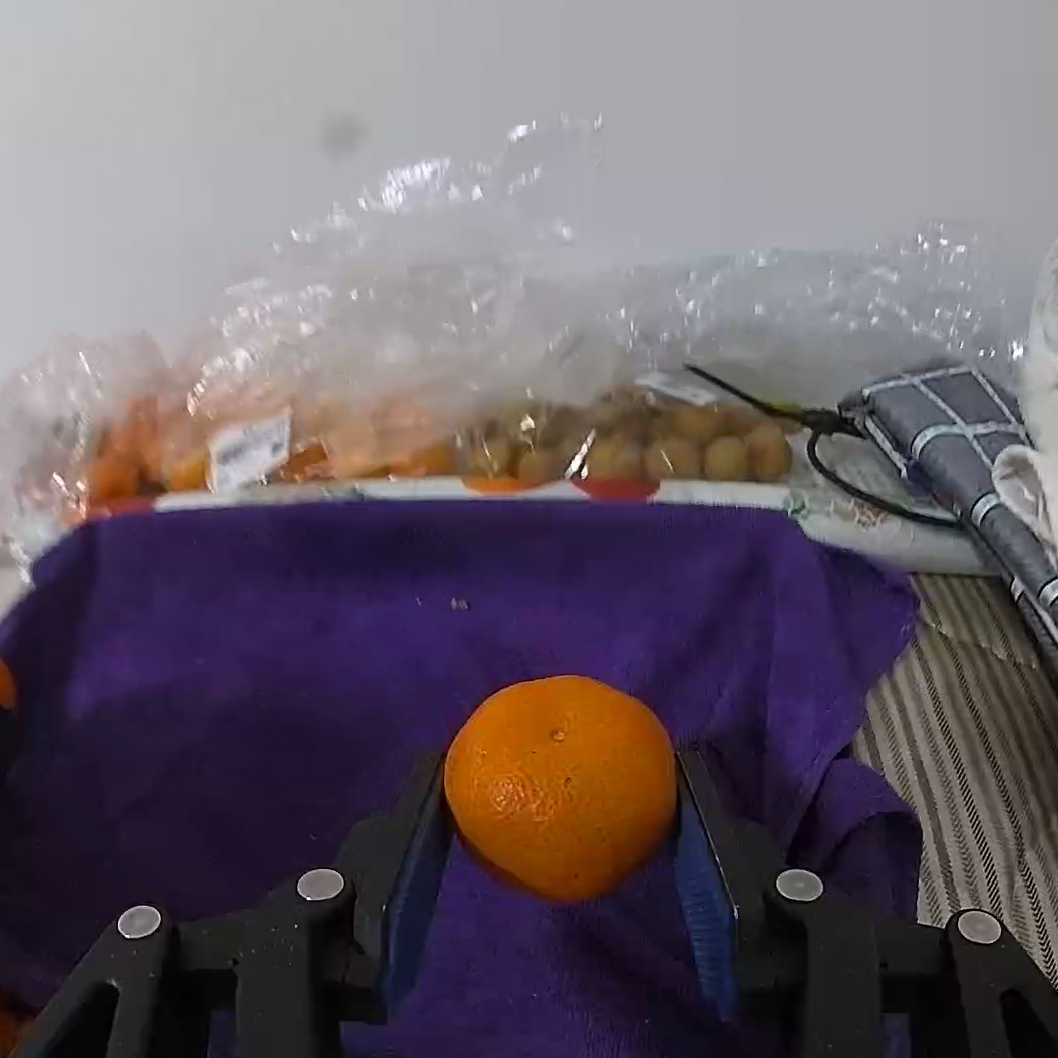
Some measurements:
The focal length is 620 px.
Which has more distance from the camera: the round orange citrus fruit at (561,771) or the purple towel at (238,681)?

purple towel

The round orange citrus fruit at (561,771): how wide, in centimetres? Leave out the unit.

4.0

